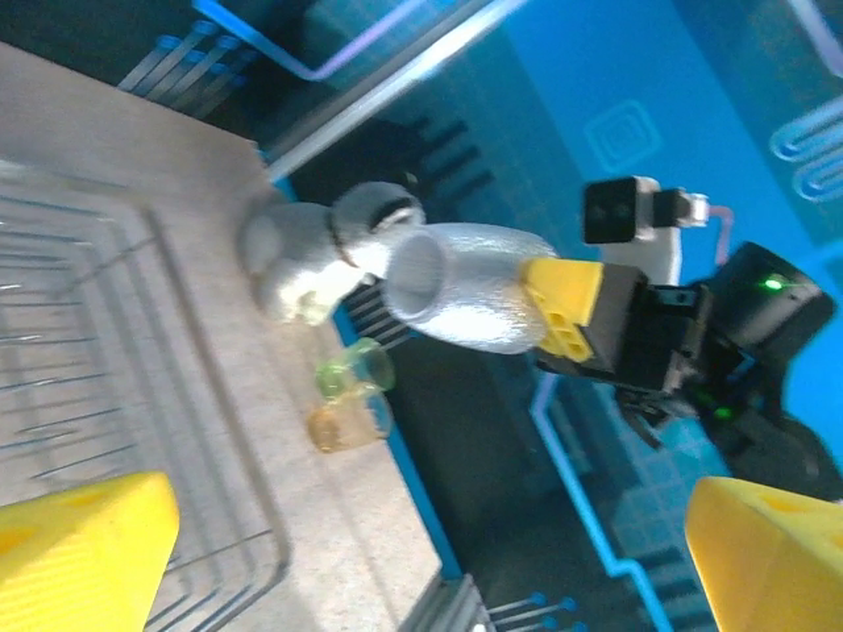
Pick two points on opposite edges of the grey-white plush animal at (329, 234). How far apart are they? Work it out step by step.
Real size ≈ 21.8 cm
Edge pixels: (254, 293), (395, 184)
Size in pixels = √((395 - 254)² + (293 - 184)²) = 178 px
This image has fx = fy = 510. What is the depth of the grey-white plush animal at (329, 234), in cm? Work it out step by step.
Depth = focal length × real size / size in pixels = 510 × 21.8 / 178 = 62.5 cm
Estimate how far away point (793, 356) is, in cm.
32.0
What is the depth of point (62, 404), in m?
0.379
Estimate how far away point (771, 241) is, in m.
0.611
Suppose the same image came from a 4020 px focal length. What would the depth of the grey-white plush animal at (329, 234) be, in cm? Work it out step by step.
Depth = focal length × real size / size in pixels = 4020 × 21.8 / 178 = 492.3 cm
